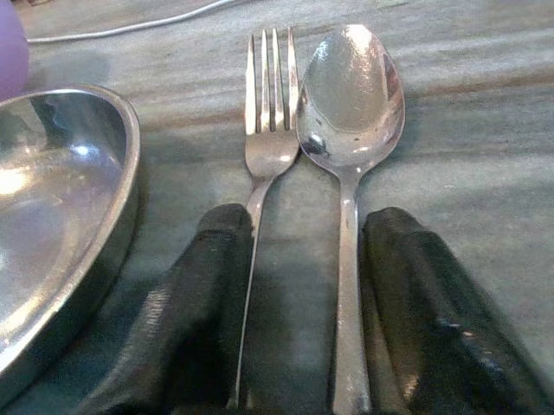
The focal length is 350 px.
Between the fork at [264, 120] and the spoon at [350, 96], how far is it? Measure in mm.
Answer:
A string stretched from the spoon at [350, 96] to the fork at [264, 120] would measure 33 mm.
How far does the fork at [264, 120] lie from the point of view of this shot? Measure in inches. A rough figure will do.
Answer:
The z-distance from the camera to the fork at [264, 120] is 5 in.
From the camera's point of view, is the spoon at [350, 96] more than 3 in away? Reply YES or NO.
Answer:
YES.
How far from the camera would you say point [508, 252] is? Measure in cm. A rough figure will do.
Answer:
The distance from the camera to point [508, 252] is 9 cm.
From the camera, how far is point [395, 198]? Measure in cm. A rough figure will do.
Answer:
Measured from the camera, point [395, 198] is 11 cm away.
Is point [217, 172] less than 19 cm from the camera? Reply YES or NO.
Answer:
YES.
